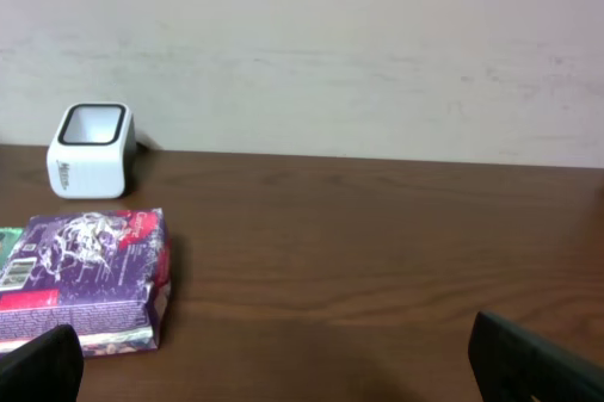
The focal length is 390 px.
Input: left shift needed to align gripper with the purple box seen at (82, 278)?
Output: Yes
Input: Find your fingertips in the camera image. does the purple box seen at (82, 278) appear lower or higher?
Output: Higher
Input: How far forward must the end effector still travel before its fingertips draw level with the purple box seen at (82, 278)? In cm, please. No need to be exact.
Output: 15 cm
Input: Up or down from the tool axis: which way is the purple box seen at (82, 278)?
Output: Down
